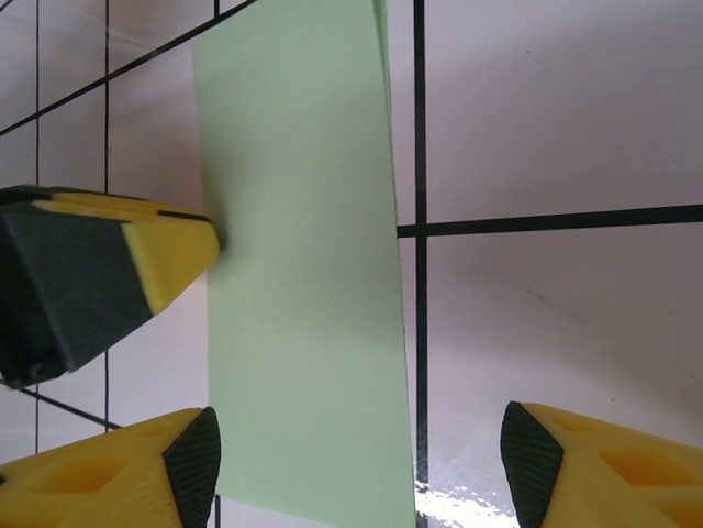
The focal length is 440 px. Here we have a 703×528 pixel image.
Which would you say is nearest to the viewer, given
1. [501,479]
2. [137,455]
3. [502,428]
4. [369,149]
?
[137,455]

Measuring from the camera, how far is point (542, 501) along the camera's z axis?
0.246ft

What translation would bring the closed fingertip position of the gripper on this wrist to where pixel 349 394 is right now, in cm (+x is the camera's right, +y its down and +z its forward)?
(-0.3, 0.9, 5.8)

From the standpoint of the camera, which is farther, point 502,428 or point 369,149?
point 369,149

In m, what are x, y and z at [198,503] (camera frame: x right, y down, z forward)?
(-0.030, 0.045, 0.083)

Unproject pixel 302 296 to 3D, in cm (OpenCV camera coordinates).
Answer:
(-1.8, 1.0, 16.4)

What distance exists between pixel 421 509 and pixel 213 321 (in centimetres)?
11.4

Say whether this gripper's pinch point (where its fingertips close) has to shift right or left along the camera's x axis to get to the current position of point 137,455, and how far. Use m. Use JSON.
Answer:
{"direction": "left", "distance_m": 0.037}

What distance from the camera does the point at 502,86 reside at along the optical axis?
0.399 ft

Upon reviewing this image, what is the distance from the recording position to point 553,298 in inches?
4.50

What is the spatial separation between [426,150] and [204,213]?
111mm

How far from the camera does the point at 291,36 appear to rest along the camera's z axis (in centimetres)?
16.7

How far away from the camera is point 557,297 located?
0.114 meters

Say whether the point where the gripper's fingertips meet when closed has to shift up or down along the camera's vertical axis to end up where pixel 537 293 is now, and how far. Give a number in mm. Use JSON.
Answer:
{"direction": "up", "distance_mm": 28}

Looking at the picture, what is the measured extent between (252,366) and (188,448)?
0.334 ft

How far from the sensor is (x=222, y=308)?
190 millimetres

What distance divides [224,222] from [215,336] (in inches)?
1.98

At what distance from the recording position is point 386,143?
0.470ft

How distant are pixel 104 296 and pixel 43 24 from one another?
0.881ft

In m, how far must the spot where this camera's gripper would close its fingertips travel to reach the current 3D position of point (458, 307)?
0.052

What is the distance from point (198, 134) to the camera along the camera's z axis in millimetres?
201

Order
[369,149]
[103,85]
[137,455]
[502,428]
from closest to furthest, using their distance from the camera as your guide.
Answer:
[137,455]
[502,428]
[369,149]
[103,85]

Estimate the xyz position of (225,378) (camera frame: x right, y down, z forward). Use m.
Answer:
(-0.055, 0.048, 0.189)

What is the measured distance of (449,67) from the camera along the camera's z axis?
0.428ft

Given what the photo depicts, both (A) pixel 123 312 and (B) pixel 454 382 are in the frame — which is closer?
(B) pixel 454 382

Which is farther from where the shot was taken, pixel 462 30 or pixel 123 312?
pixel 123 312
